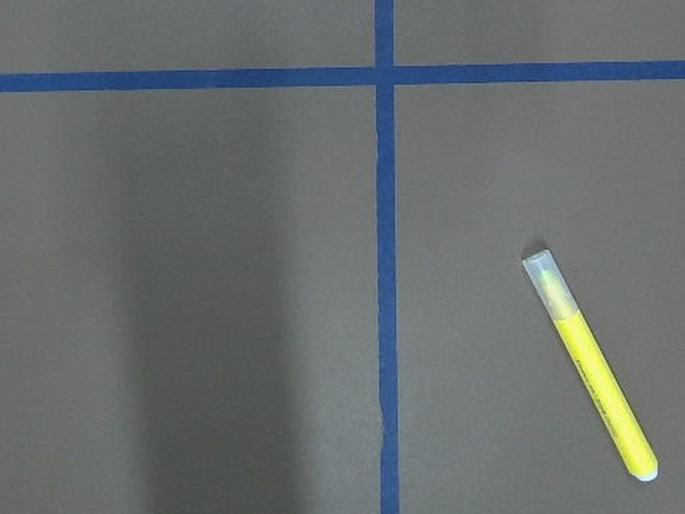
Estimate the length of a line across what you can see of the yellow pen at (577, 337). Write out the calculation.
True span ≈ 13.8 cm
Edge pixels: (532, 249), (650, 479)
Apparent span = √((650 - 532)² + (479 - 249)²) = 259 px
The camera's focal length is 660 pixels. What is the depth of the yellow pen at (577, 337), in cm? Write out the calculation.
Depth = focal length × true span / apparent span = 660 × 13.8 / 259 = 35.2 cm
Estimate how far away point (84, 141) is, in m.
0.366
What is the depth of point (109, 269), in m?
0.368
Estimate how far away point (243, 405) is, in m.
0.369
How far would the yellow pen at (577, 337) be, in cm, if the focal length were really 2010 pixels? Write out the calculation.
Depth = focal length × true span / apparent span = 2010 × 13.8 / 259 = 107.1 cm
